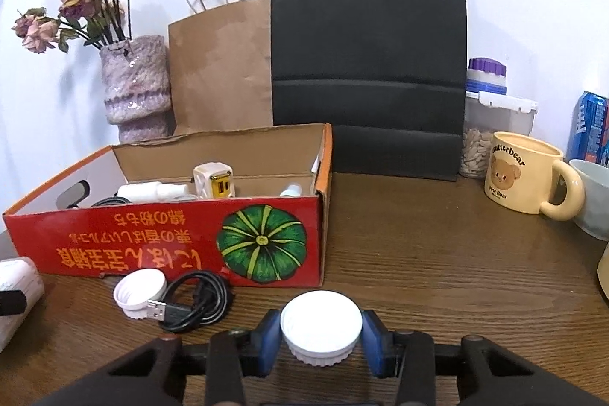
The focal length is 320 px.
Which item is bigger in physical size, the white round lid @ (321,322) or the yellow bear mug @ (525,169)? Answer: the yellow bear mug
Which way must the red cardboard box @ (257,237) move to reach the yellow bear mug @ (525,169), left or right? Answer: right
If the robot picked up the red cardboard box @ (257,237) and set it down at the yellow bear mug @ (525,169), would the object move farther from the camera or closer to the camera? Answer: farther
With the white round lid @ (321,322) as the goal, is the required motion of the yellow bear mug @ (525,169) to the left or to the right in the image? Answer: left
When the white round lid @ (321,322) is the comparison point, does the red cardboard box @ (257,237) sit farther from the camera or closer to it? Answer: farther
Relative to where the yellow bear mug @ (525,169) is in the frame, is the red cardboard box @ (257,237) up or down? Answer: down
